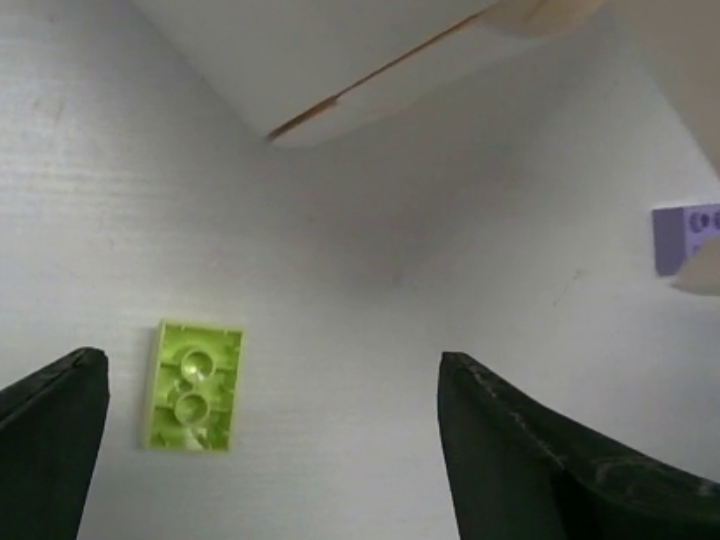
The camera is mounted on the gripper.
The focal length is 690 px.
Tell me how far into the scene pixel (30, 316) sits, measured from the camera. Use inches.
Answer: 9.5 in.
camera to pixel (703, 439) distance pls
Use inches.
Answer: 15.2 in.
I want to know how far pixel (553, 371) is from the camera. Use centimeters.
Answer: 34.2 cm.
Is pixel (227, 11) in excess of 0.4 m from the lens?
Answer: No.
